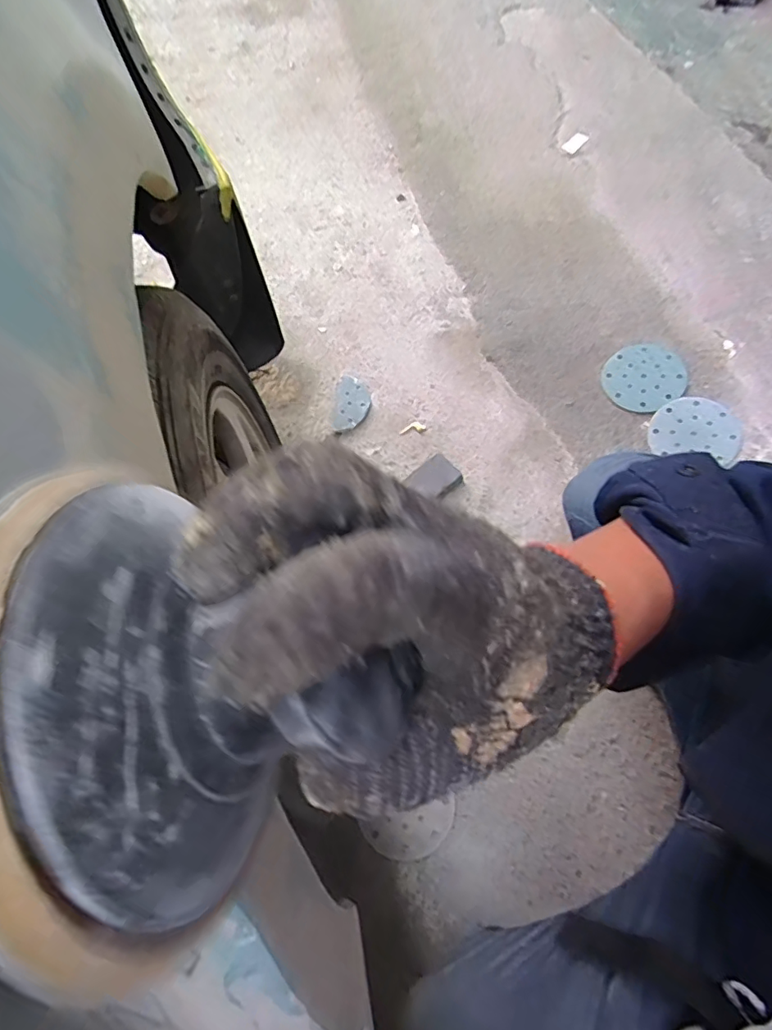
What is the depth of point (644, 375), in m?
1.00
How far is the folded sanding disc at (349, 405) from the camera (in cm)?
108.7
